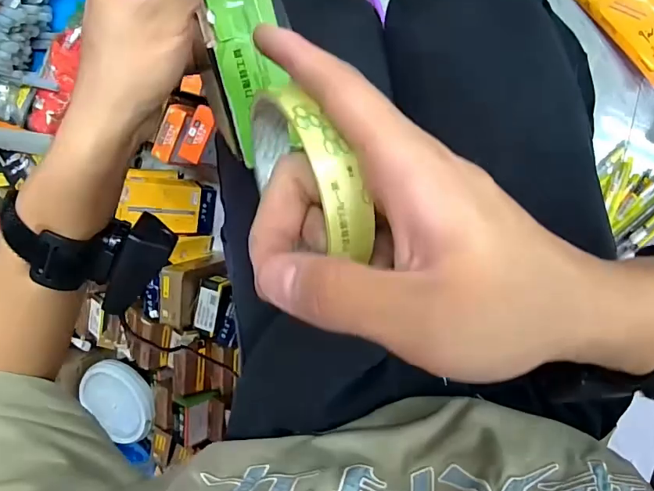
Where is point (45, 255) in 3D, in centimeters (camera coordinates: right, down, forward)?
(-16.0, 0.6, 24.2)

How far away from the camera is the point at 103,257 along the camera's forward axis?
10.89 inches

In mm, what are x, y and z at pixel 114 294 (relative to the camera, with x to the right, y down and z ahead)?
(-136, 32, 289)

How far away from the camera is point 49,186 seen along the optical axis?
227 mm

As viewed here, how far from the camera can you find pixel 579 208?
0.323 meters

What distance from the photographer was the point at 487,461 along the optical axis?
277mm

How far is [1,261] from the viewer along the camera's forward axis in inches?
9.34

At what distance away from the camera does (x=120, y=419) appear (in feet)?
2.853

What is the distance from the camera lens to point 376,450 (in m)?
0.315

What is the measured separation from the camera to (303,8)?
32.3 centimetres

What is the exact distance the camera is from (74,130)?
0.220 m

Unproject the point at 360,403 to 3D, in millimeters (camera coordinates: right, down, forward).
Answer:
(28, 119, 354)
